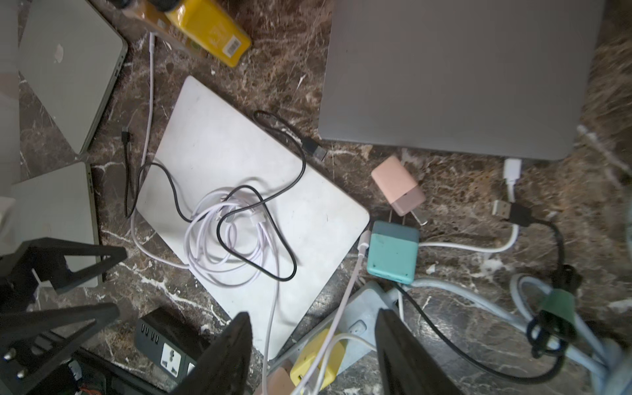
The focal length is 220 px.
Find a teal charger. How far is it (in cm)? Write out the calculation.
Location: (393, 252)
Edge pixels: (369, 248), (416, 257)
Size in the image = √((416 - 369)² + (257 - 248)²) = 48 px
Actual size ≈ 4.1 cm
Depth = focal length × actual size / size in the image = 220 × 4.1 / 48 = 18.8 cm
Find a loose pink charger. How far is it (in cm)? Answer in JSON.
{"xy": [397, 184], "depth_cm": 19.1}
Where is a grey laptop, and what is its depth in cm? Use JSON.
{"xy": [461, 68], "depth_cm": 19.5}
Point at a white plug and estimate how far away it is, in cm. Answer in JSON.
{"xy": [513, 169], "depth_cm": 18.6}
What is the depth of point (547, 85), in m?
0.18
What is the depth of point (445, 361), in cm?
21.9
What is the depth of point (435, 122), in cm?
20.4
